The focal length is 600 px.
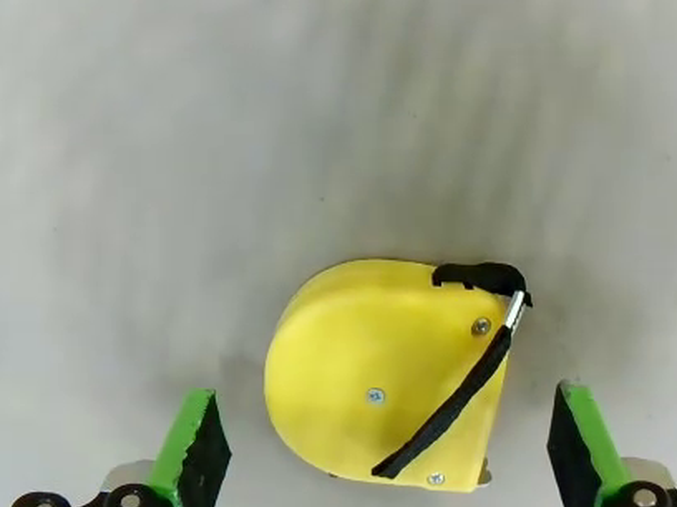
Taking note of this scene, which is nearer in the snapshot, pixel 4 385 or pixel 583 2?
pixel 583 2

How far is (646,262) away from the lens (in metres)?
0.141

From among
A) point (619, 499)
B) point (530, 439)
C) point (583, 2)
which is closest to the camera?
point (619, 499)

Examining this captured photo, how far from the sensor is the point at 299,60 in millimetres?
132

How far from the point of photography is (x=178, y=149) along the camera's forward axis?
5.64 inches

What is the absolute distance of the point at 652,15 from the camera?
0.118 m

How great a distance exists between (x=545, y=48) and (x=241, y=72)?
0.070 m

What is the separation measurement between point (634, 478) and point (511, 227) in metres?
0.067

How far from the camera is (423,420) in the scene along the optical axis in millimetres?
140

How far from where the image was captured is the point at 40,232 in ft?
0.516

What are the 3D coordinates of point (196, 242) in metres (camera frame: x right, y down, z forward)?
(-0.037, -0.003, 0.152)

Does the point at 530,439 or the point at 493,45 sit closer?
the point at 493,45

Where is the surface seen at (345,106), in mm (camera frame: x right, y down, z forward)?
(1, -33, 135)

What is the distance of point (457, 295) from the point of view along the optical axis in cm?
13.1

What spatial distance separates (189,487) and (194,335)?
0.190 ft

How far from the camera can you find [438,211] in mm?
142

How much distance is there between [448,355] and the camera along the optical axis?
0.134m

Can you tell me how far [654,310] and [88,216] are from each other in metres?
0.154

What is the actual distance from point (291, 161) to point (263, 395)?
69 mm

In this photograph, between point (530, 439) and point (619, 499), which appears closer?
point (619, 499)

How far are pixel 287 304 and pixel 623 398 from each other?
0.325ft

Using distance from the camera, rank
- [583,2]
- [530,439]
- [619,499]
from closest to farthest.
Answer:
[619,499]
[583,2]
[530,439]

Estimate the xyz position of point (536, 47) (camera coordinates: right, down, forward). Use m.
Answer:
(0.044, -0.046, 0.124)
